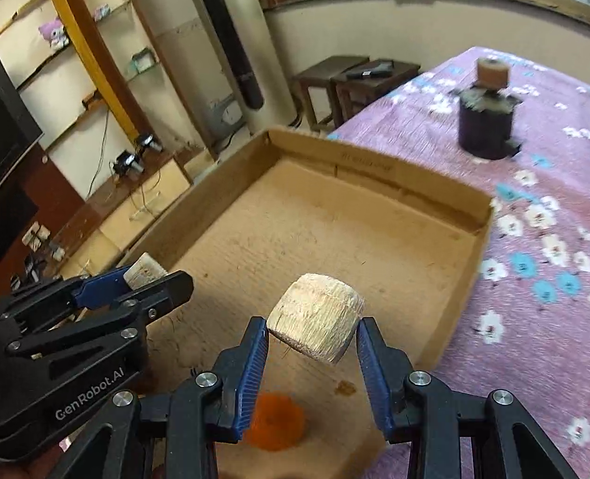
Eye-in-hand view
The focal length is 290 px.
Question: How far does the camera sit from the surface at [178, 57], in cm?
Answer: Depth: 152.9 cm.

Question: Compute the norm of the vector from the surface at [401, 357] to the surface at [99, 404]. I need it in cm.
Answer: About 10.5 cm.

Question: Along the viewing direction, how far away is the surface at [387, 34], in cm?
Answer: Looks like 108.8 cm.

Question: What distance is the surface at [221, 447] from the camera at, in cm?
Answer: I'd estimate 13.1 cm.

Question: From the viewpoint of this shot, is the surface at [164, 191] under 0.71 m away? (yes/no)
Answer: no

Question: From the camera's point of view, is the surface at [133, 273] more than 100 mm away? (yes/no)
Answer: yes

